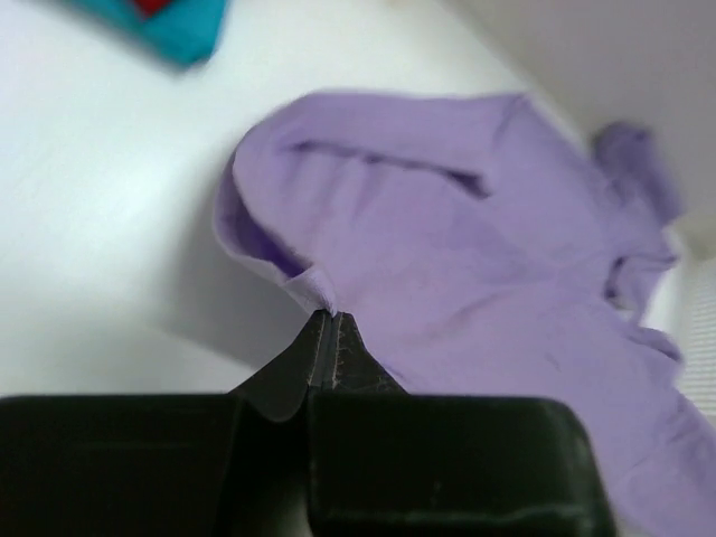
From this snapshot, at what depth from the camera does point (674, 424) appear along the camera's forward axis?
512 mm

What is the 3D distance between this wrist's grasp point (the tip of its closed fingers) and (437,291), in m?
0.202

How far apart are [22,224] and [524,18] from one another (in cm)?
51.0

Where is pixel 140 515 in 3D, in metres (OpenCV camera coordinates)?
(-0.014, 0.016, 0.029)

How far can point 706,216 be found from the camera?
0.639m

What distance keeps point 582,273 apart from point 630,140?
8.01 inches

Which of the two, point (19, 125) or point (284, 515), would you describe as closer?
point (284, 515)

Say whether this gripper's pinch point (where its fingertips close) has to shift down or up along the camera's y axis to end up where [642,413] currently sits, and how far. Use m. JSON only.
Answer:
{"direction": "down", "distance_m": 0.146}

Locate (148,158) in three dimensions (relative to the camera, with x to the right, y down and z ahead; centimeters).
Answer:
(-14.0, -8.0, 30.3)

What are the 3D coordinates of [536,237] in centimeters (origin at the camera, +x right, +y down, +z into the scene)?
(19.4, -3.6, 45.4)

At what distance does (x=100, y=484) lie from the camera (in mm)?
30

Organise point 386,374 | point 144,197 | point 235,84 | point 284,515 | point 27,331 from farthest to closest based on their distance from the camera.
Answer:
point 235,84, point 144,197, point 27,331, point 386,374, point 284,515

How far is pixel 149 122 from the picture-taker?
0.307 metres

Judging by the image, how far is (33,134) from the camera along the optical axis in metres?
0.270

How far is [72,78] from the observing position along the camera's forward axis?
0.937 ft

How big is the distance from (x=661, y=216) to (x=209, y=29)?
2.004 ft

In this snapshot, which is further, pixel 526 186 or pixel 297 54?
pixel 526 186

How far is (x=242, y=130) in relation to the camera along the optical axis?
0.341m

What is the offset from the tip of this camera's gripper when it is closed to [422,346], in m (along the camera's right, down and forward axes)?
(0.058, 0.036, 0.168)

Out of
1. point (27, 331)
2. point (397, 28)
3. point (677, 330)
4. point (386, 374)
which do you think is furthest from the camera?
point (677, 330)

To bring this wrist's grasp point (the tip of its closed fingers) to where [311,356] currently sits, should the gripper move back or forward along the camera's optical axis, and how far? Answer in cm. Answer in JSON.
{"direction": "back", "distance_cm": 4.9}

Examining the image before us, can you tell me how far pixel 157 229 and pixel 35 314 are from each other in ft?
0.289

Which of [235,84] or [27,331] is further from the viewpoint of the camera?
[235,84]

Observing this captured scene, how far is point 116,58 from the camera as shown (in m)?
0.301

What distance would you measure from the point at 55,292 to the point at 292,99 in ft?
0.753

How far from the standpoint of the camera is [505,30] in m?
0.497

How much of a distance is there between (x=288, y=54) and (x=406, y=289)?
225 millimetres
